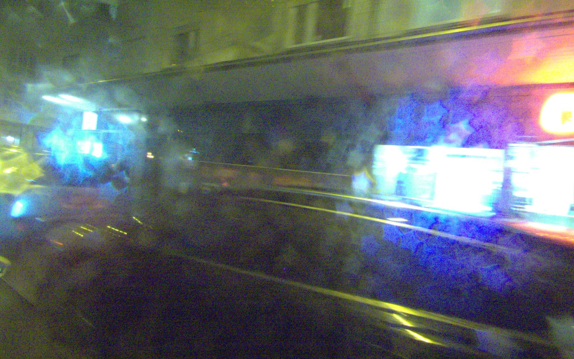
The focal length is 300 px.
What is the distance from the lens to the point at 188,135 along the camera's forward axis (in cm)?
1009

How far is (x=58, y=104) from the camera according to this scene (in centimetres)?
1331

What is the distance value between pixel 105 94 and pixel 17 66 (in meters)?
21.0

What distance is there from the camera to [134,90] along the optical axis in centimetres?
928

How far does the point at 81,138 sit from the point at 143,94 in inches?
351

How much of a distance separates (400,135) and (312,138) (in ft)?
6.94

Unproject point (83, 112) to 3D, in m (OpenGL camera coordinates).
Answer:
(-9.59, 3.39, -13.85)

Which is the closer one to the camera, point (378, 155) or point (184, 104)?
point (378, 155)

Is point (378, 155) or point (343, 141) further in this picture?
point (343, 141)

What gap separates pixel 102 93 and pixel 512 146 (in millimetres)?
11798

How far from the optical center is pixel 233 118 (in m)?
8.97

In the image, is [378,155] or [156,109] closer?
[378,155]

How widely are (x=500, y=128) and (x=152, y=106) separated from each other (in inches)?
419

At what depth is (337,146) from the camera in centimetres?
717

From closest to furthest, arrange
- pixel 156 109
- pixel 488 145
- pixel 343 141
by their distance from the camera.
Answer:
1. pixel 488 145
2. pixel 343 141
3. pixel 156 109

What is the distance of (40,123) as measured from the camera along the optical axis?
2505cm

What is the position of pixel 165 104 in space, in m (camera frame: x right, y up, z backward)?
(-4.33, 2.83, -10.42)

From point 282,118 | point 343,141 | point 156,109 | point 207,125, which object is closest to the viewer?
point 343,141

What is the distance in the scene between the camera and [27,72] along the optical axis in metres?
24.0

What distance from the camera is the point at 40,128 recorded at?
88.5 ft

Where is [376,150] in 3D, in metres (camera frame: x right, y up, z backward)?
(1.97, 0.79, -6.56)

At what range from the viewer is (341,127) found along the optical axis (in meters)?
7.10

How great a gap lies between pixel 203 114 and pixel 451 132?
722 centimetres
